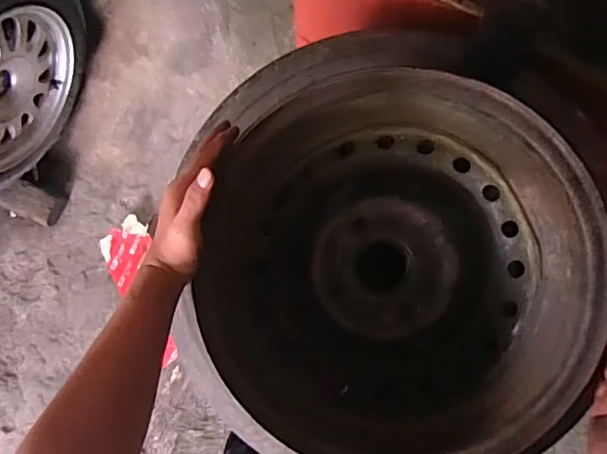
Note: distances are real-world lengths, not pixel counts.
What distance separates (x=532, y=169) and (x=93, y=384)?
44.0 cm

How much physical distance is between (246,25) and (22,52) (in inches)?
20.76

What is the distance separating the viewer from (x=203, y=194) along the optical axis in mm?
462

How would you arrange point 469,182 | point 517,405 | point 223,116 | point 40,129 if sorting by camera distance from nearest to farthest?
point 517,405 < point 469,182 < point 223,116 < point 40,129

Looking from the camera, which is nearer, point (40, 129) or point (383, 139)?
point (383, 139)

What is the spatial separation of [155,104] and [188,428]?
0.84 metres

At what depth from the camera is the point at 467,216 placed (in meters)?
0.64

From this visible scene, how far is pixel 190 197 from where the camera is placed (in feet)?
1.52

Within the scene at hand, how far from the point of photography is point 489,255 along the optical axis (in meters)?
0.64

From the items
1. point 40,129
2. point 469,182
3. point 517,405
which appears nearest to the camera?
point 517,405

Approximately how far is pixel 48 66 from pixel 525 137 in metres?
1.17

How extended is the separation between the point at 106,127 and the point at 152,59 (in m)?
0.22

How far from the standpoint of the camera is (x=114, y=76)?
145.6 cm

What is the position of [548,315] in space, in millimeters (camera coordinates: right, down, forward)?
(241, 88, 561)

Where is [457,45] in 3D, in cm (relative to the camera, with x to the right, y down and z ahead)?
(18.1, -21.5, 66.6)

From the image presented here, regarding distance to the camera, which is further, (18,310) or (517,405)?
(18,310)

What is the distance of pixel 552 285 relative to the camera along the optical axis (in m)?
0.56

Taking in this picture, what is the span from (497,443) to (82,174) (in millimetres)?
1262

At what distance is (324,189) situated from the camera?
2.150 ft

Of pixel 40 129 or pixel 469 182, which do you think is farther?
pixel 40 129

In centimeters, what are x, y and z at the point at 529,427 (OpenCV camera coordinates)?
(20.2, 18.0, 50.7)

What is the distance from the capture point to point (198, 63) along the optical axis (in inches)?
57.91

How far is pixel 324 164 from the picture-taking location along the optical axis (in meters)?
0.64
